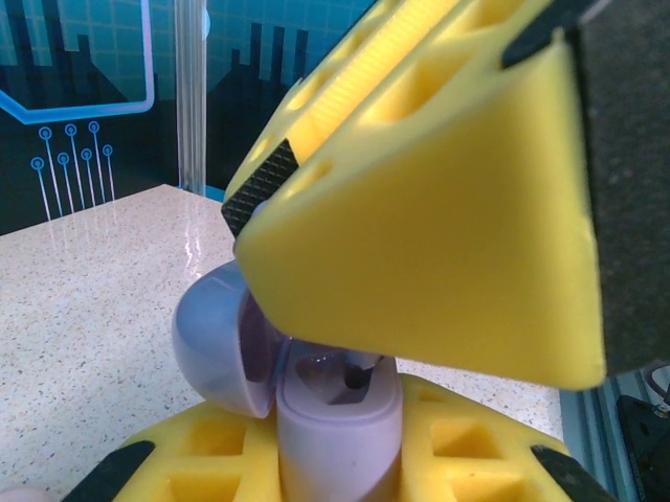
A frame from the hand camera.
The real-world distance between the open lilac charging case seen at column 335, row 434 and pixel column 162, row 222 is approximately 64.8 cm.
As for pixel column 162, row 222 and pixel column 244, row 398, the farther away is pixel column 162, row 222.
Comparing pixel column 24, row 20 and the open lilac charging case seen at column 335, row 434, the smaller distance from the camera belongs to the open lilac charging case seen at column 335, row 434.
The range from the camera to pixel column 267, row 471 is 6.2 cm.
